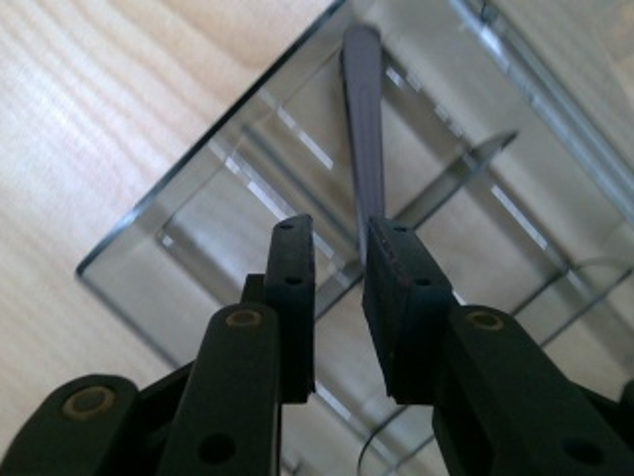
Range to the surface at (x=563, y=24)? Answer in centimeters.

15.2 centimeters

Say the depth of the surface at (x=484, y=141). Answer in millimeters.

158 millimeters

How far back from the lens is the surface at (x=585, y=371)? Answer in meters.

0.174 meters

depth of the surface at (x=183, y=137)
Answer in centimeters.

15.5 centimeters

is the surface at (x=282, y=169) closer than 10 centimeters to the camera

no

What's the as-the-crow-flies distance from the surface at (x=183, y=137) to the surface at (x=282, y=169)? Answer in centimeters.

3.8 centimeters

